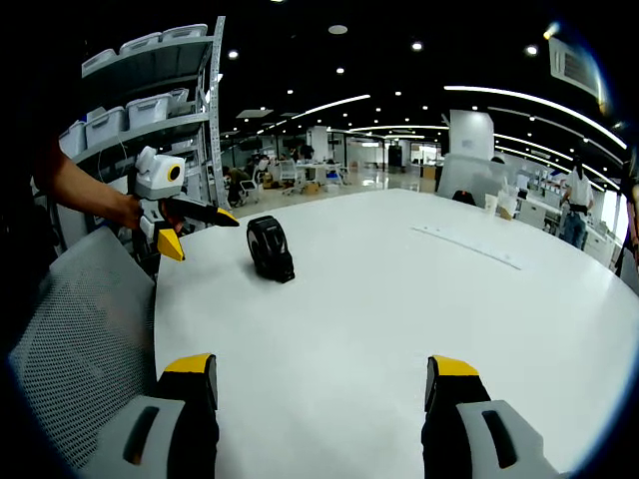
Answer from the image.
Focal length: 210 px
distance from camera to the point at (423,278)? Approximately 11.7 in.
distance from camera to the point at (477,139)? Approximately 132.6 in.
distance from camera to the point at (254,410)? Approximately 5.1 in.
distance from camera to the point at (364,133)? Approximately 186.9 in.
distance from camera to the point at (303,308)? Approximately 9.9 in.
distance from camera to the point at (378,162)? Approximately 194.9 in.
